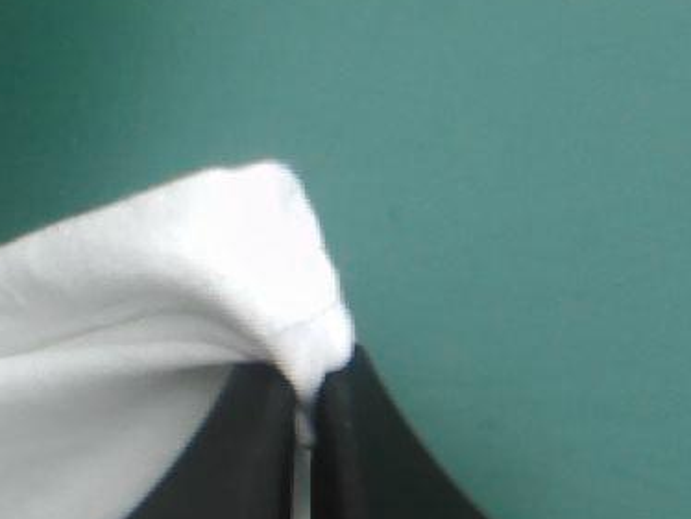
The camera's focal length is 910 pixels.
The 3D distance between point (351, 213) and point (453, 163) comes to three centimetres.
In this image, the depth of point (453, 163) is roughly twenty-one centimetres.
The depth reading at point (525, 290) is twenty-one centimetres.
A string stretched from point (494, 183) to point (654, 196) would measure four centimetres.
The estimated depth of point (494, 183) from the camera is twenty-one centimetres.
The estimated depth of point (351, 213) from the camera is twenty-one centimetres.
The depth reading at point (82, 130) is twenty centimetres.
